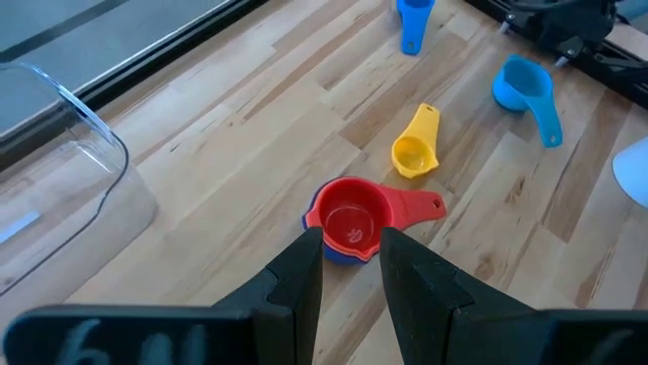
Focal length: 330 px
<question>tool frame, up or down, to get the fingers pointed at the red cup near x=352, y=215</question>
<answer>Down.</answer>
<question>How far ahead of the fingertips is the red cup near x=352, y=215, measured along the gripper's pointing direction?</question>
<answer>About 189 mm.</answer>
